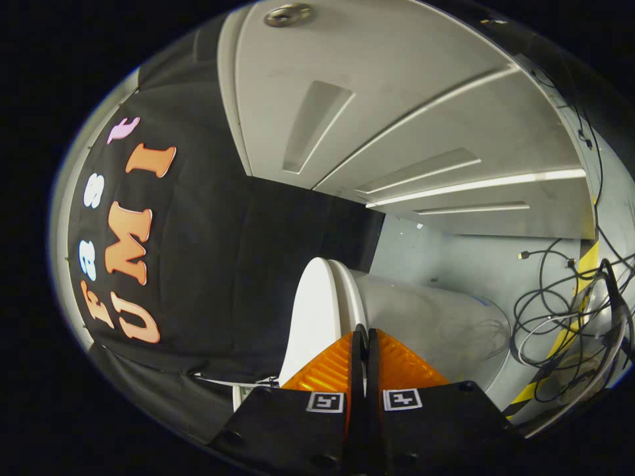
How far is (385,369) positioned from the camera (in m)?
0.084

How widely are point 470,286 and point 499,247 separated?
0.113 metres

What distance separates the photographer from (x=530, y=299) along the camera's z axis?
19.9cm

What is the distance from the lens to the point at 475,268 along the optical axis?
0.343m

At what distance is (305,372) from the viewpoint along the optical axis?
8.9 cm

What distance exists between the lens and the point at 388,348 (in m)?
0.108

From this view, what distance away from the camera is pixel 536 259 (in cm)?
21.0

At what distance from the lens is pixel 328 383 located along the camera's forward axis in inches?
3.05

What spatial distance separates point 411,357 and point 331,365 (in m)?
0.045

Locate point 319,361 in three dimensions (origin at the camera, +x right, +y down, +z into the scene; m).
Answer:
(-0.003, 0.079, 0.101)

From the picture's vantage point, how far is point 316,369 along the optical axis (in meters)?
0.091

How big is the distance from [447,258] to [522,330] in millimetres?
268

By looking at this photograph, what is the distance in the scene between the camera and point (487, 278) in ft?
1.010

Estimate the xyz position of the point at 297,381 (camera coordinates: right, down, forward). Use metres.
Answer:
(-0.014, 0.078, 0.079)

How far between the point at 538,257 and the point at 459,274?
0.191 meters

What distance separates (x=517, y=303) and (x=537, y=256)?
0.337ft

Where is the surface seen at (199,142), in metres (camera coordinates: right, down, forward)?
(-0.517, -0.439, 0.687)
